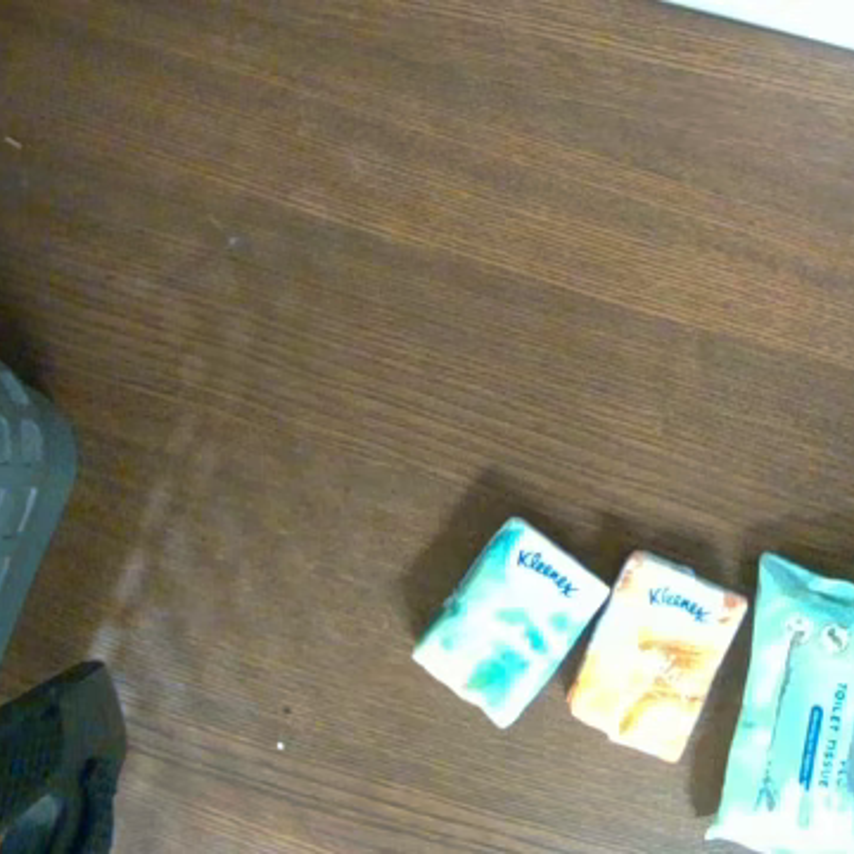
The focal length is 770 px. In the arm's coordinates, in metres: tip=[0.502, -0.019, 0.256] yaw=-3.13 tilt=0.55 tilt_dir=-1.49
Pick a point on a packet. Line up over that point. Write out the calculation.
Packet: at (530, 596)
Spot straight below the gripper: (530, 560)
Gap right in the image: about 0.000 m
Gap up in the image: about -0.015 m
Image right, in the arm's axes = (cos(yaw), sin(yaw)) = (cos(-3.13), sin(-3.13)) = (-1.000, -0.012)
Image up, in the arm's axes = (-sin(yaw), cos(yaw)) = (0.012, -1.000)
Move = gap right * image right + gap up * image up = 0.000 * (-1.000, -0.012) + (-0.015) * (0.012, -1.000) = (0.000, 0.015) m
New position = tip + move = (0.502, -0.019) + (0.000, 0.015) = (0.502, -0.004) m
Length of the move = sqrt(0.000^2 + 0.015^2) = 0.015 m
Lined up before moving (within 0.02 m)? 0.015 < 0.02, so yes
